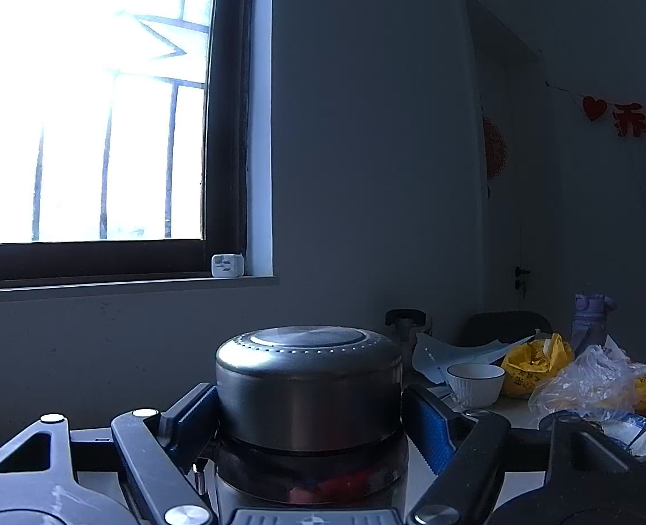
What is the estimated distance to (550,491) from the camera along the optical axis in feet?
0.192

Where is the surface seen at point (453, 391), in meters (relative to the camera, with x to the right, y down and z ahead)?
(0.257, 0.250, 0.770)

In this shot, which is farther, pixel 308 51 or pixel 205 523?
pixel 308 51

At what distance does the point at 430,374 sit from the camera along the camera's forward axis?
87.6cm

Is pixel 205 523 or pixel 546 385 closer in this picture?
pixel 205 523

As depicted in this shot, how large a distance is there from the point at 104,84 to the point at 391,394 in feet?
2.966

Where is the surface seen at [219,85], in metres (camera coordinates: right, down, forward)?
(-0.238, -0.418, 0.903)

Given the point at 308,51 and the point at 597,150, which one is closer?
the point at 308,51

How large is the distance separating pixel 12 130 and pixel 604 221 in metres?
2.573

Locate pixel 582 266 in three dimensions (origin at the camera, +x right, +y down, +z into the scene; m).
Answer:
(1.470, -0.007, 2.060)

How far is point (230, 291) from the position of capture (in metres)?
0.790

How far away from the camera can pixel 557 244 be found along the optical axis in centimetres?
196.7

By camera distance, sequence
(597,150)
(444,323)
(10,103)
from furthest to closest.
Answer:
(597,150) > (444,323) > (10,103)

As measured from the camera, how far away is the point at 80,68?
71.4 cm

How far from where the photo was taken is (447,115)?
125.9 centimetres

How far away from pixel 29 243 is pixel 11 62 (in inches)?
15.59

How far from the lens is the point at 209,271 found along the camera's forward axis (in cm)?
87.7

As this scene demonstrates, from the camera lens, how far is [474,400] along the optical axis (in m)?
0.728

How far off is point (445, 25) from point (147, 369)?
1432 mm

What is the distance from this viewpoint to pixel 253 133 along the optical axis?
90.8 centimetres

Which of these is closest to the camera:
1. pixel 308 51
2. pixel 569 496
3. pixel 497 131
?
pixel 569 496

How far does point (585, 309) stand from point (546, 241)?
1.195 meters

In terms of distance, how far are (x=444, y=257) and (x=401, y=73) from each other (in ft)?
1.831
